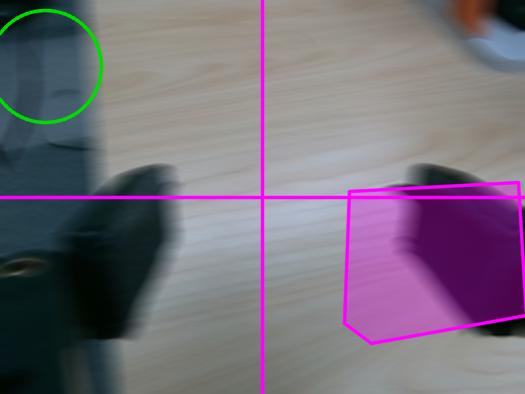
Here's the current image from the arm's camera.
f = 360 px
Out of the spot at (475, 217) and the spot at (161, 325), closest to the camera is the spot at (475, 217).
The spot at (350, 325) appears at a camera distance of 16.8 centimetres.
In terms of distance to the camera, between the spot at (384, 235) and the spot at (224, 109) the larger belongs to the spot at (224, 109).
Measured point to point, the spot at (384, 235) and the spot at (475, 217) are 11.8 centimetres apart.
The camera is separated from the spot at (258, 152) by 22.1 centimetres.
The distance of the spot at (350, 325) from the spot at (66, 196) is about 92.9 centimetres.
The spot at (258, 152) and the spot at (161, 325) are 11.3 centimetres apart.
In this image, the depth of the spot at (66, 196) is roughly 91.8 centimetres.
